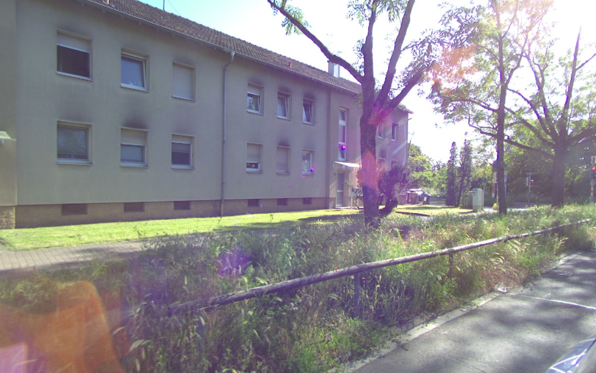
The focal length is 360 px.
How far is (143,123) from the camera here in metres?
13.1

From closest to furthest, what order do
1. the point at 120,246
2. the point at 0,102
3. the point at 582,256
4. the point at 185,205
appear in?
1. the point at 120,246
2. the point at 582,256
3. the point at 0,102
4. the point at 185,205

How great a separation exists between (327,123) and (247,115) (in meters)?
6.08

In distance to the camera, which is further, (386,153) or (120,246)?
(386,153)

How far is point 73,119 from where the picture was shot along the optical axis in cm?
1134

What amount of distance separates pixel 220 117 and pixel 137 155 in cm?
405

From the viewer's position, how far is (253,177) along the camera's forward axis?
17.1m

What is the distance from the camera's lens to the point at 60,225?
1040 centimetres

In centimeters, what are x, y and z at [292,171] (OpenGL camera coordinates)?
(-34, 76, -1910)

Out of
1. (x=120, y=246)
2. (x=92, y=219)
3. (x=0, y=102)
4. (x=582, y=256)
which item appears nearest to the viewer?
(x=120, y=246)

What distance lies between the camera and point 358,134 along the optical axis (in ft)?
78.1

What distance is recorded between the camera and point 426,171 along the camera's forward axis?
208ft

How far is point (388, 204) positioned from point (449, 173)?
1330cm

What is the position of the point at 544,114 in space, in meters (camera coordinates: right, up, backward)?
(12.59, 3.55, -19.22)

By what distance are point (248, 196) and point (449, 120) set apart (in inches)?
513

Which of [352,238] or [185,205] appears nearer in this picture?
[352,238]

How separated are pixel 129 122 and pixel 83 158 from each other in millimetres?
1986

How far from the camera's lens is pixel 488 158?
52.2 m

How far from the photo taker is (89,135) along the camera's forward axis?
39.1 feet

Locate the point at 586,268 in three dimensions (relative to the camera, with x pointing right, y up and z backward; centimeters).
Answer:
(583, -159, -762)

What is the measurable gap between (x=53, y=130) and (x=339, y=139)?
592 inches

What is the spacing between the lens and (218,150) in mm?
15616
